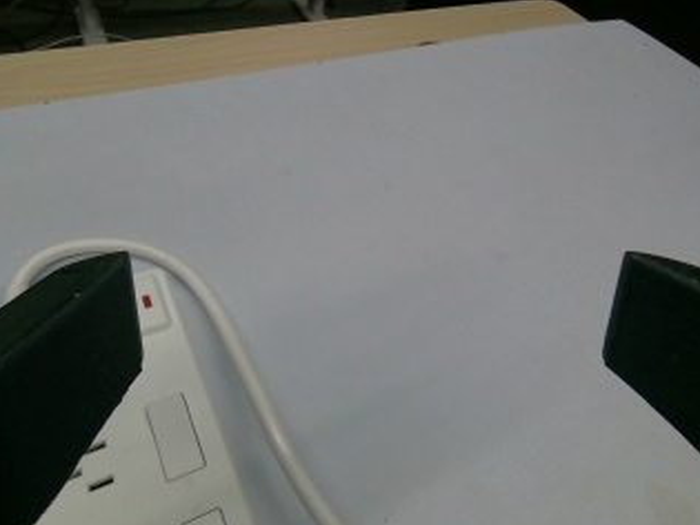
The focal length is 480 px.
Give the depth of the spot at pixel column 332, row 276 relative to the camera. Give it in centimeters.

The spot at pixel column 332, row 276 sits about 25.5 centimeters away.

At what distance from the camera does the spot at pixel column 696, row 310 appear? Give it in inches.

It's about 2.9 inches away.

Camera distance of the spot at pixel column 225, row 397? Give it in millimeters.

Its depth is about 206 millimeters.

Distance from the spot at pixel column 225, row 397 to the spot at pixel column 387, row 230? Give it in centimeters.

I'd say 13.2 centimeters.

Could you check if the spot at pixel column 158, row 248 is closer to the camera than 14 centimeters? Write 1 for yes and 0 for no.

0

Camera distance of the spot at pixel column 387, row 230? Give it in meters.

It's 0.282 meters away.

